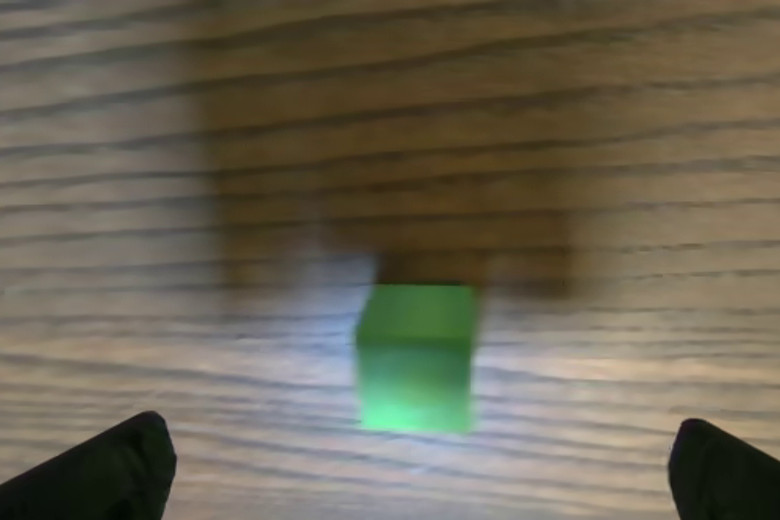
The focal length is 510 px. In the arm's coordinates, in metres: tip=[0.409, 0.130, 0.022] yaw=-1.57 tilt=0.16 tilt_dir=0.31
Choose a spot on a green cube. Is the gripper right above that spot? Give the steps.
Green cube: at (418, 358)
Spot straight below the gripper: (424, 394)
Error right in the picture ≈ -0.002 m
Error up in the picture ≈ 0.010 m
Picture right, in the arm's axes = (cos(yaw), sin(yaw)) = (cos(-1.57), sin(-1.57)) = (0.001, -1.000)
Picture up, in the arm's axes = (-sin(yaw), cos(yaw)) = (1.000, 0.001)
Move = error right × picture right + error up × picture up = -0.002 × (0.001, -1.000) + 0.010 × (1.000, 0.001) = (0.010, 0.002) m
Goal = tip + move = (0.409, 0.130) + (0.010, 0.002) = (0.419, 0.132) m
Length of the move = √(0.010² + 0.002²) = 0.010 m
Lined up (within 0.02 m)? 0.010 < 0.02, so yes
